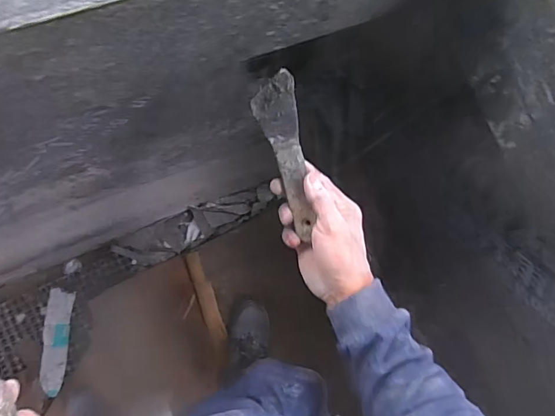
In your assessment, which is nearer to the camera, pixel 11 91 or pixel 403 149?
pixel 11 91

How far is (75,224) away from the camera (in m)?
1.061

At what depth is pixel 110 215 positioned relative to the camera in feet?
3.664

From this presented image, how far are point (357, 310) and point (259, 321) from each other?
2.819ft

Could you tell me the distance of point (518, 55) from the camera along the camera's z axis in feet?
1.440

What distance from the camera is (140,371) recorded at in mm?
1254

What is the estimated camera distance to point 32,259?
1.049 meters

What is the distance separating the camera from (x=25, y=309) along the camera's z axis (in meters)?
1.235

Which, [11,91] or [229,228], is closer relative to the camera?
[11,91]

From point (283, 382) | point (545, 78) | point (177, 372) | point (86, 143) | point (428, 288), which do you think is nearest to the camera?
point (545, 78)

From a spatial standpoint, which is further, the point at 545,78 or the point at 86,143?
the point at 86,143

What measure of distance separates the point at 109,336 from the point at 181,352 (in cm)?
21.5

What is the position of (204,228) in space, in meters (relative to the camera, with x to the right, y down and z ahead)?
(-0.220, 0.063, 1.290)

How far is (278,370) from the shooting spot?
51.8 centimetres

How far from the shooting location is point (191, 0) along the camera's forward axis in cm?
35.6

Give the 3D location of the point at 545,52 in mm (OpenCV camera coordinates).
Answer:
(250, -146, 409)

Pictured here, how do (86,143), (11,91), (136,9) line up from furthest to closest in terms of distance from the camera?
1. (86,143)
2. (11,91)
3. (136,9)

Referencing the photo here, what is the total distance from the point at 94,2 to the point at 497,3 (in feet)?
1.238

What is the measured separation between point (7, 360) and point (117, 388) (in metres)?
0.309

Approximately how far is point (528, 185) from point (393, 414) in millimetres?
298

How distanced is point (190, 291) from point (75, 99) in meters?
0.931

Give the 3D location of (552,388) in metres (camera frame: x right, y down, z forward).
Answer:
(0.400, 0.263, 0.633)

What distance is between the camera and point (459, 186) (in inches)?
25.12
